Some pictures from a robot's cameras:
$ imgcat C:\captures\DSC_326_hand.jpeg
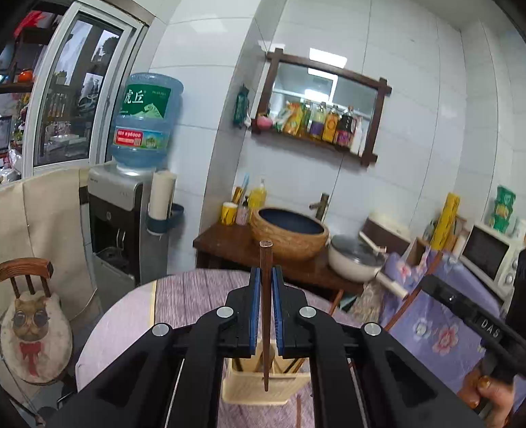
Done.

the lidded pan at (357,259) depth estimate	79cm
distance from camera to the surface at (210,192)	95cm
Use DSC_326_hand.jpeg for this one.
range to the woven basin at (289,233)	83cm
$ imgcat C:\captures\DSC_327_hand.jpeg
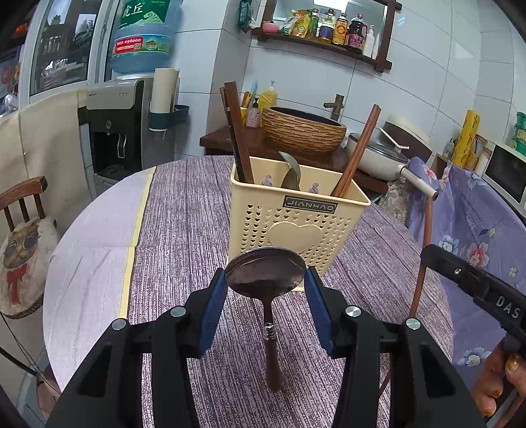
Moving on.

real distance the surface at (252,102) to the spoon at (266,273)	113cm
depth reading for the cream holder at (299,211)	19cm
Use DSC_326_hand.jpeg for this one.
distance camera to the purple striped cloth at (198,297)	55cm
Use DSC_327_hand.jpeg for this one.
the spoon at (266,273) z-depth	11cm
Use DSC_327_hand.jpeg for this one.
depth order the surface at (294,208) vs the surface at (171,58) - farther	the surface at (171,58)
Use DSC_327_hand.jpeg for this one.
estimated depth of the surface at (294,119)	71cm
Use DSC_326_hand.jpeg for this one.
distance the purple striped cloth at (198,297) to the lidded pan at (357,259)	63cm
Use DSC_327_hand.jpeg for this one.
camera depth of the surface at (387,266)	34cm
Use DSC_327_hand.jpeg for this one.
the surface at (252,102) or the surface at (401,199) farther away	the surface at (252,102)
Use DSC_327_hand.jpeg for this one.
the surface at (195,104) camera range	77cm
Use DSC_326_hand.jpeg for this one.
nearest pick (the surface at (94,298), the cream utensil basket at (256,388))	the cream utensil basket at (256,388)
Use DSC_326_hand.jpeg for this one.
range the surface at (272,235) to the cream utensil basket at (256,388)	64cm
